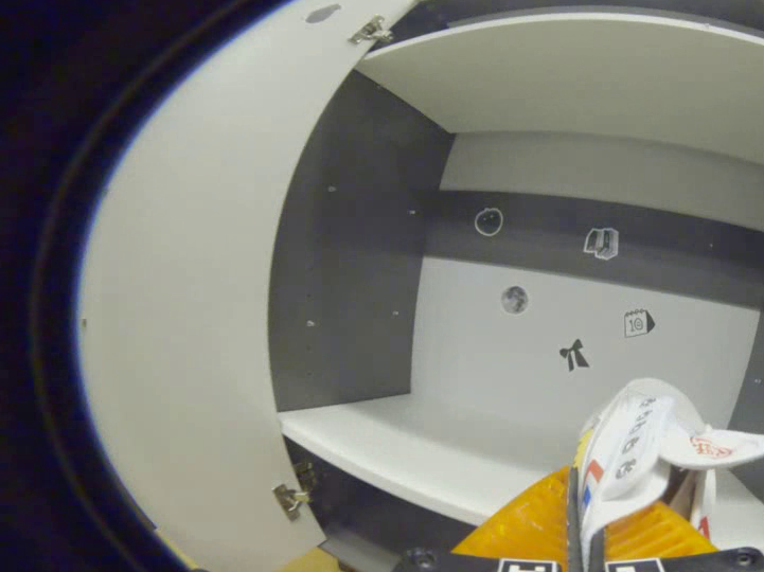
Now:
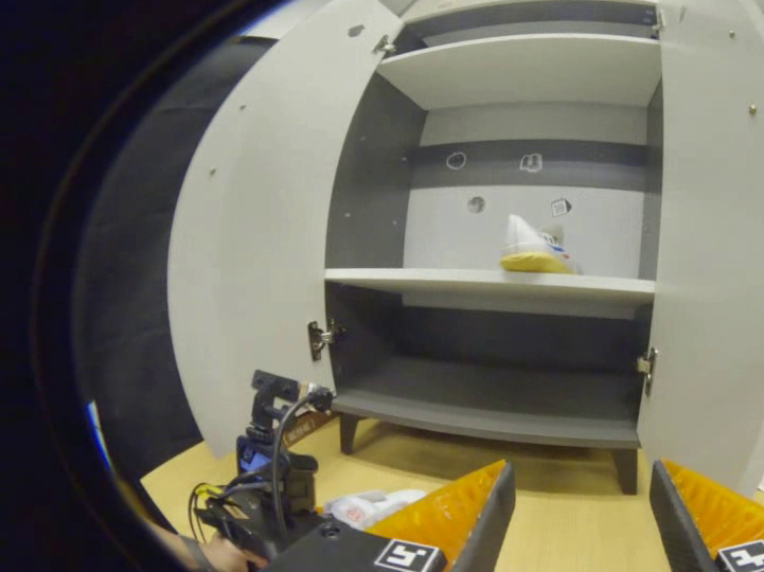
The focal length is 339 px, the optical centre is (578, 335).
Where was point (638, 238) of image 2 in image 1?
[739, 382]
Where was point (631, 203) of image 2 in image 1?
[739, 327]
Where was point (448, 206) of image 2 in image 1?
[475, 295]
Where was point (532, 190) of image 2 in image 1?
[598, 287]
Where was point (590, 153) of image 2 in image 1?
[693, 237]
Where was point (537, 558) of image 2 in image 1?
out of view
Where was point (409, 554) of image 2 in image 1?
on the gripper
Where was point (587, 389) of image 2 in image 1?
out of view
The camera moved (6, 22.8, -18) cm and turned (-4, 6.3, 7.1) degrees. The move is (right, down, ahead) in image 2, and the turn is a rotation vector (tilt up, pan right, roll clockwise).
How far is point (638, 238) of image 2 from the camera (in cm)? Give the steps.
Match in image 1: (739, 382)
Lens distortion: too large to triangulate
Depth by eye ≈ 63.1 cm
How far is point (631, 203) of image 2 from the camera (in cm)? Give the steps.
Match in image 1: (739, 327)
Lens distortion: too large to triangulate
Depth by eye ≈ 61.4 cm
